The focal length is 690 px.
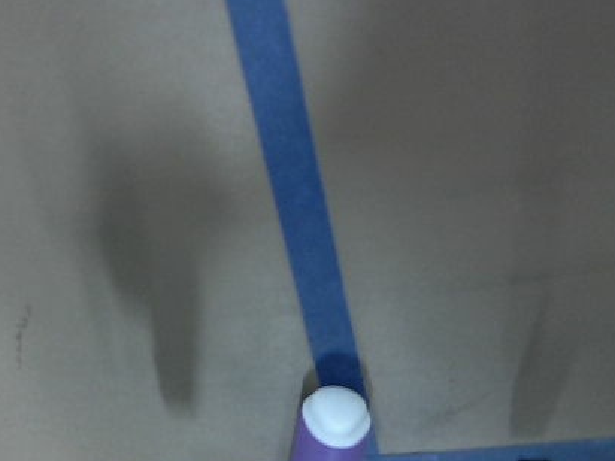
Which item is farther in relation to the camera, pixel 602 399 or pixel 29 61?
pixel 602 399

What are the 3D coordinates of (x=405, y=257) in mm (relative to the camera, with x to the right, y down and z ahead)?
(20, 5, 141)

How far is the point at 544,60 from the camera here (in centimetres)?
12.2

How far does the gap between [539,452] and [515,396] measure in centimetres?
1.8

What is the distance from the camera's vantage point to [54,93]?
131 mm

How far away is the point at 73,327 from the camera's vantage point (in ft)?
0.509

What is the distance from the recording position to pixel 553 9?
0.119 meters

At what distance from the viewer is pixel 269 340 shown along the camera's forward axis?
15.3 cm

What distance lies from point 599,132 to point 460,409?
0.068 m

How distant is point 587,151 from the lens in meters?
0.129

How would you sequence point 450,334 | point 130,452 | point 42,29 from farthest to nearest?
point 130,452 > point 450,334 > point 42,29

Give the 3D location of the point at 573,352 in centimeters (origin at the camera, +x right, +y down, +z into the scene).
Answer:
(5.7, 2.6, 14.9)

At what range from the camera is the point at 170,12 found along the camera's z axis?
123 millimetres

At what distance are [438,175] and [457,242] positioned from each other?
15 millimetres

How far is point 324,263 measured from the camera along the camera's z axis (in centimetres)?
14.3

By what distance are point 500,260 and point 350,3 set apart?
5.8 centimetres

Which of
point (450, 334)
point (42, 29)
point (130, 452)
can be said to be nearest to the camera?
point (42, 29)

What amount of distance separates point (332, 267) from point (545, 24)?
0.060 m

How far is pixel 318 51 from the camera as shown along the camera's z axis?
0.407ft

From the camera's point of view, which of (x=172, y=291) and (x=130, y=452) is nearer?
(x=172, y=291)

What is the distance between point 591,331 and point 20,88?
0.410 ft

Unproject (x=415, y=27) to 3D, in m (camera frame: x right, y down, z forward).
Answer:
(0.019, -0.035, 0.121)

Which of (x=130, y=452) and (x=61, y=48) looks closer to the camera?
(x=61, y=48)
